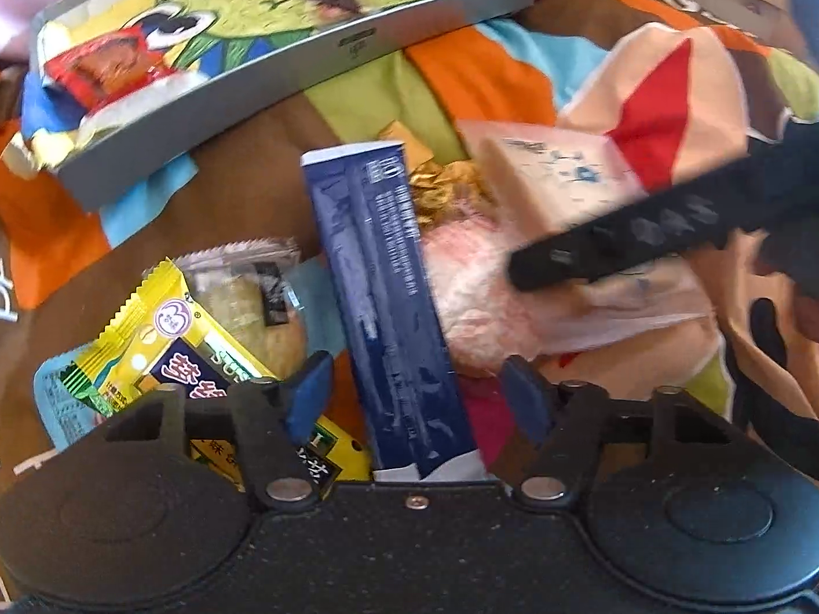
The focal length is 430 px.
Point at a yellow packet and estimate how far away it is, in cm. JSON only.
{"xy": [163, 337], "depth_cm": 11.9}
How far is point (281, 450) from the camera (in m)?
0.070
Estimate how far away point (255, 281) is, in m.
0.151
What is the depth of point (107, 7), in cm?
25.7
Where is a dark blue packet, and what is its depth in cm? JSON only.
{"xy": [359, 186], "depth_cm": 17.6}
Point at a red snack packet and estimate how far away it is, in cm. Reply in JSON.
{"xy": [111, 66], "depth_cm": 18.6}
